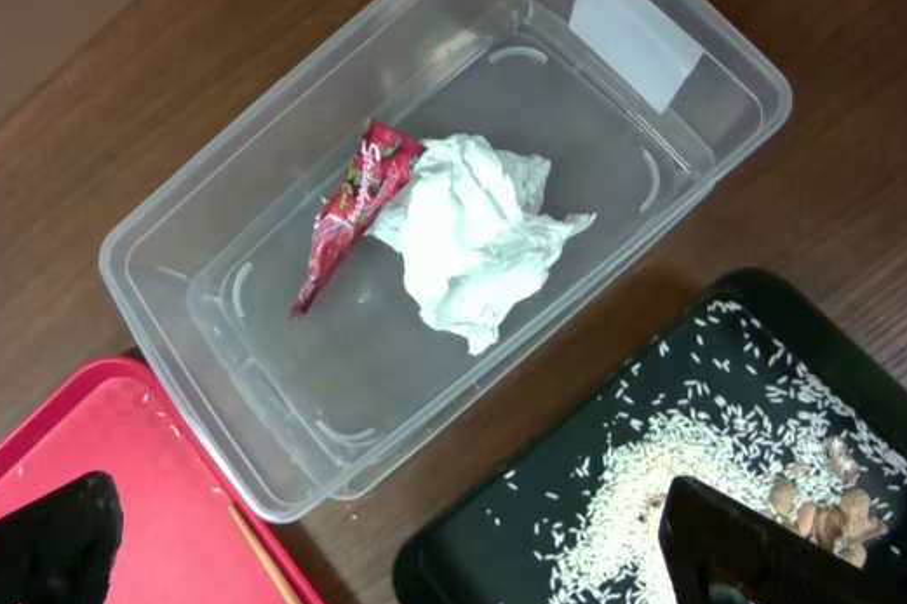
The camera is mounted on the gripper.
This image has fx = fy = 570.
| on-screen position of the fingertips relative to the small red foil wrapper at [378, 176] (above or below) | below |
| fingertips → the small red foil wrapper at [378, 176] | 28.2 centimeters |
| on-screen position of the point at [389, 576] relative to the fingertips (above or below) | below |
